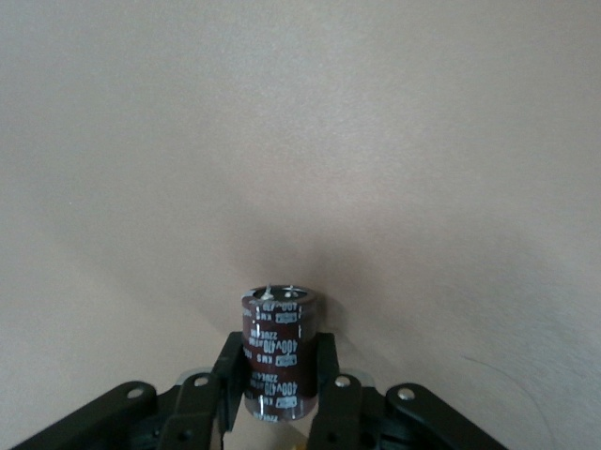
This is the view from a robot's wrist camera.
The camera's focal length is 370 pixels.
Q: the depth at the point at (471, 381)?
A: 15.5 cm
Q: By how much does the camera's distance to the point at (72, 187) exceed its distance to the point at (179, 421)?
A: 10.0 cm
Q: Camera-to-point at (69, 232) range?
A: 19.3 cm
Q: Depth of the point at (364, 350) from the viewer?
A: 16.4 cm
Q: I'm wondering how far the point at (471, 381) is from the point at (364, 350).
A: 4.7 cm
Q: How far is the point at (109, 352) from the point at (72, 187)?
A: 9.0 cm
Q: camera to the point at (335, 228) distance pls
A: 16.3 cm
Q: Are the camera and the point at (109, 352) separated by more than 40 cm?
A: No
